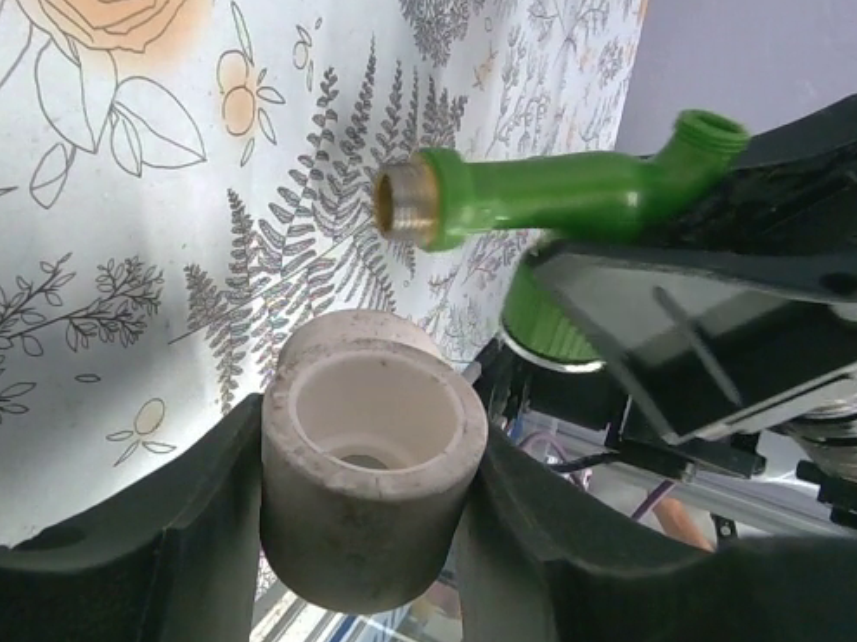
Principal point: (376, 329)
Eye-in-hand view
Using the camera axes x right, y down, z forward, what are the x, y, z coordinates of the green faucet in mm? [16, -33, 170]
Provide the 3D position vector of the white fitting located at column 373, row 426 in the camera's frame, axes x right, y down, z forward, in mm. [0, 18, 121]
